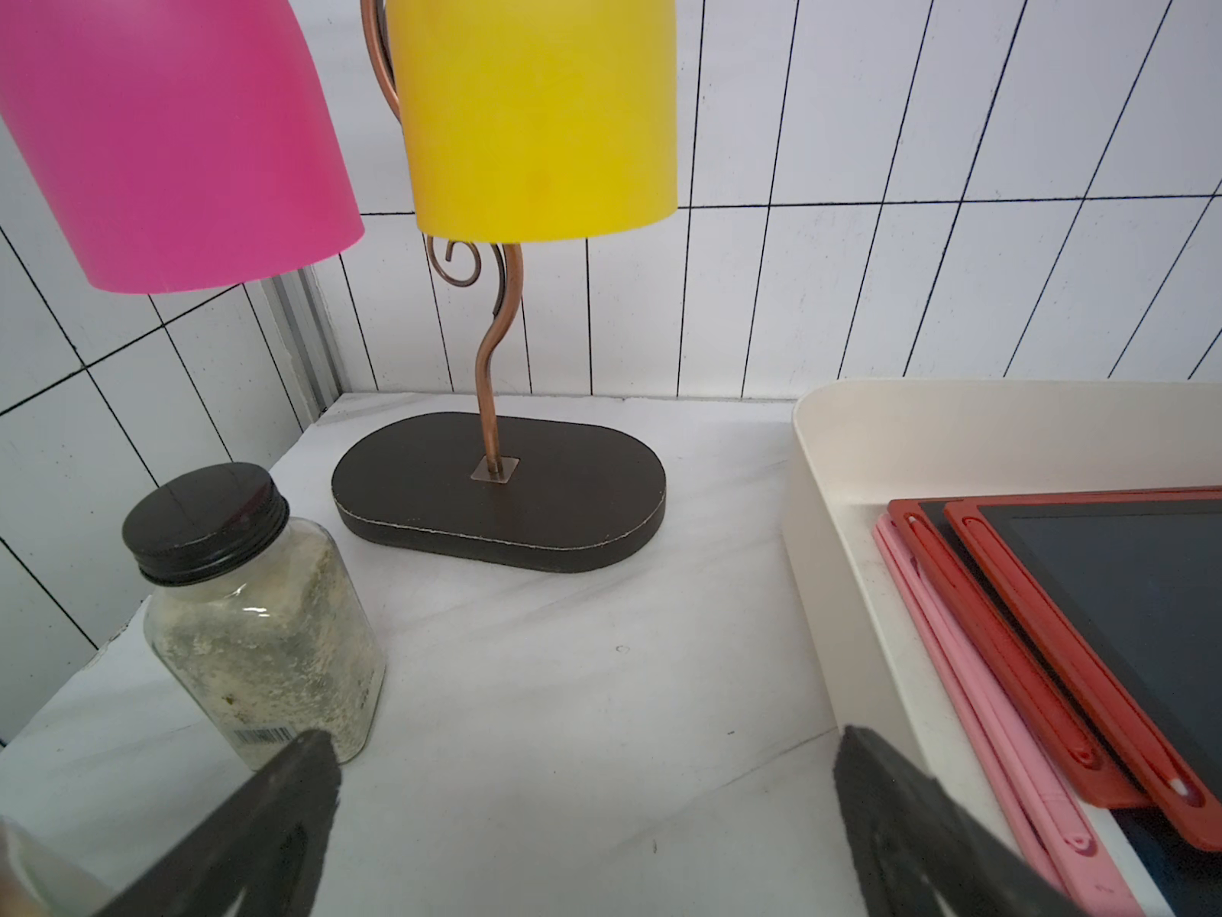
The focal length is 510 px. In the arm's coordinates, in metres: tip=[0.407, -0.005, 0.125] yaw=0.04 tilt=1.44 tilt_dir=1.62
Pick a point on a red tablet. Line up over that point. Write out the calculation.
Red tablet: at (1055, 717)
Going straight down, the gripper lands: below the picture
Offset right in the picture ≈ 0.178 m
Offset up in the picture ≈ 0.058 m
Picture right, in the arm's axes = (cos(yaw), sin(yaw)) = (cos(0.04), sin(0.04)) = (0.999, 0.040)
Picture up, in the arm's axes = (-sin(yaw), cos(yaw)) = (-0.040, 0.999)
Move = offset right × picture right + offset up × picture up = 0.178 × (0.999, 0.040) + 0.058 × (-0.040, 0.999) = (0.176, 0.065) m
Target = tip + move = (0.407, -0.005) + (0.176, 0.065) = (0.583, 0.060) m
Distance to move = √(0.176² + 0.065²) = 0.188 m
Lined up before moving (within 0.02 m)? 0.188 ≥ 0.02, so no
